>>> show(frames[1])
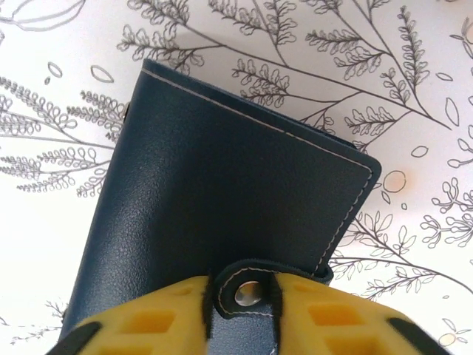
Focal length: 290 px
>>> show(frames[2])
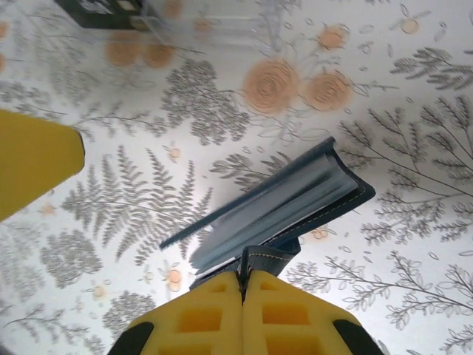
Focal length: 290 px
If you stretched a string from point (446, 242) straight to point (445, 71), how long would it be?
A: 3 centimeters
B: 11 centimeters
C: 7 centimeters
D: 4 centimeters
B
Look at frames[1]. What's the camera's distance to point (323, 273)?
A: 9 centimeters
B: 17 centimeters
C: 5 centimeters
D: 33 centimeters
A
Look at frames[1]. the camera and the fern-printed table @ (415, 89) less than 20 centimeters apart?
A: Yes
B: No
A
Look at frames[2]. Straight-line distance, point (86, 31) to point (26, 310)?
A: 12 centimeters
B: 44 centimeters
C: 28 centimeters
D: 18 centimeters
C
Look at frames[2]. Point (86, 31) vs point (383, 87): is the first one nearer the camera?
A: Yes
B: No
B
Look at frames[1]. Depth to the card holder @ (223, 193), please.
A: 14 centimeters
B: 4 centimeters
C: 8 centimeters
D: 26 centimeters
C
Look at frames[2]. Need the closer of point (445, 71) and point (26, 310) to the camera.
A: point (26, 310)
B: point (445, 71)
B
